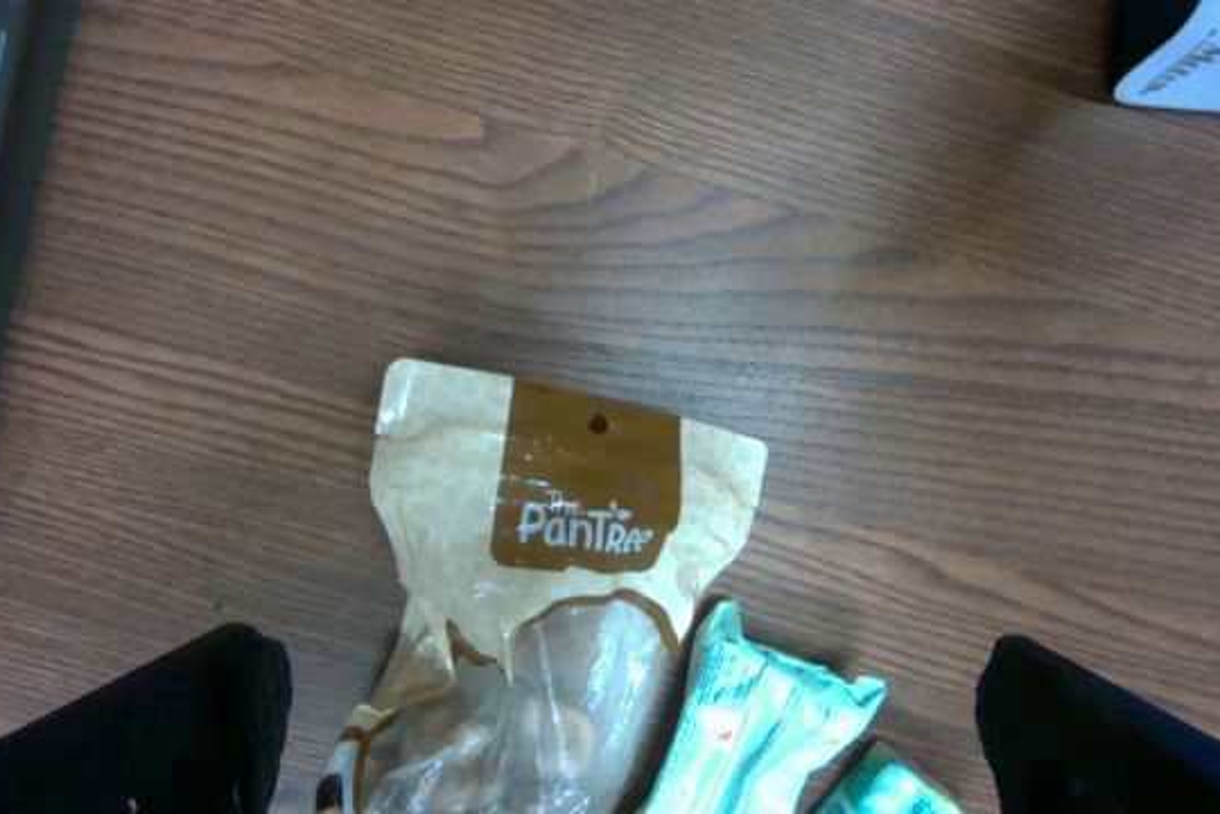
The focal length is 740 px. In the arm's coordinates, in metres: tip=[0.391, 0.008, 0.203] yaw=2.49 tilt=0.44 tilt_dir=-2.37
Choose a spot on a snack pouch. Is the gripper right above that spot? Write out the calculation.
Snack pouch: pixel (565, 500)
Going straight down, the gripper lands at: (589, 498)
Offset right in the picture ≈ -0.008 m
Offset up in the picture ≈ -0.001 m
Picture right, in the arm's axes = (cos(yaw), sin(yaw)) = (cos(2.49), sin(2.49)) = (-0.795, 0.606)
Picture up, in the arm's axes = (-sin(yaw), cos(yaw)) = (-0.606, -0.795)
Move = offset right × picture right + offset up × picture up = -0.008 × (-0.795, 0.606) + (-0.001) × (-0.606, -0.795) = (0.007, -0.004) m
New position = tip + move = (0.391, 0.008) + (0.007, -0.004) = (0.398, 0.004) m
Distance to move = √(0.007² + (-0.004)²) = 0.008 m
Lined up (within 0.02 m)? 0.008 < 0.02, so yes
